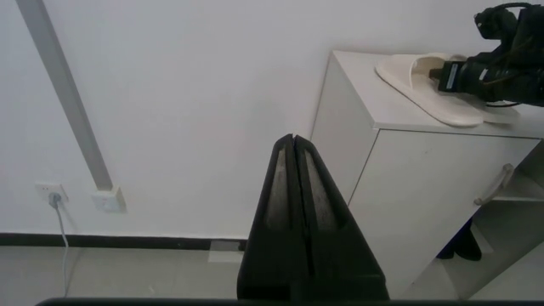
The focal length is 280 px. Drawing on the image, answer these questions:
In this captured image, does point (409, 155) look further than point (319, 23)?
No

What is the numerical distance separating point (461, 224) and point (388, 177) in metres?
0.220

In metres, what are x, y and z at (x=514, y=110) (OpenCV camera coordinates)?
(0.355, -0.067, 0.401)

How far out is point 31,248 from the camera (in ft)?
3.008

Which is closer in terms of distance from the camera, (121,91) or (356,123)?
(356,123)

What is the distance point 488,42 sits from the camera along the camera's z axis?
548 mm

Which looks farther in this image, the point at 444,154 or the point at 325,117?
the point at 325,117

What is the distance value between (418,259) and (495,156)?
0.280 m

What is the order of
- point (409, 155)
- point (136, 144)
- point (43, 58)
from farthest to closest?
1. point (136, 144)
2. point (43, 58)
3. point (409, 155)

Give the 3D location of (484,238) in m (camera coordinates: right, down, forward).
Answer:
(0.561, 0.217, 0.722)

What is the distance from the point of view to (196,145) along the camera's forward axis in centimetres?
68.2

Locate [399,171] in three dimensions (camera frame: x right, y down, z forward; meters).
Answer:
(0.174, 0.021, 0.376)

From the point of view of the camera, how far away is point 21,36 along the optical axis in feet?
1.670

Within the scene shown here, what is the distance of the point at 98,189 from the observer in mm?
746

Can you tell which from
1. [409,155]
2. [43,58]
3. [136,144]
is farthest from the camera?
[136,144]

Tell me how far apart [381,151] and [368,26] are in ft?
0.978

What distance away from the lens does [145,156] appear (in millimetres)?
697

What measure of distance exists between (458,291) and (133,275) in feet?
3.252

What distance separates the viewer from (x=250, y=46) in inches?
21.14

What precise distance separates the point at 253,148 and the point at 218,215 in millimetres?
288

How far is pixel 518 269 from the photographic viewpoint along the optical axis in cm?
62.3

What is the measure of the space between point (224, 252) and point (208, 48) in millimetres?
696

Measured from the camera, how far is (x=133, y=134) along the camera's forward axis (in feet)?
2.146
